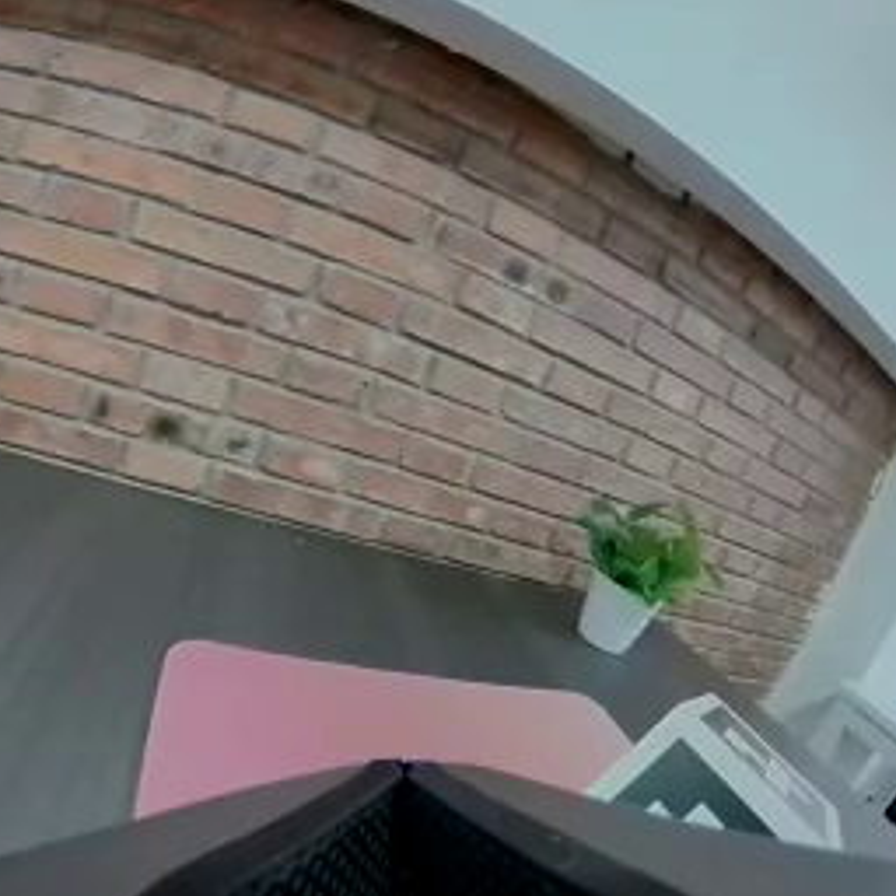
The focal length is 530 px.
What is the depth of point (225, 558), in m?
0.576
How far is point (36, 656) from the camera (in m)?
0.324
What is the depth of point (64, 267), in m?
0.566
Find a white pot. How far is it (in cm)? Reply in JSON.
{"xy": [614, 617], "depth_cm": 69.9}
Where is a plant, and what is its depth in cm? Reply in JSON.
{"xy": [645, 551], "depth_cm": 69.9}
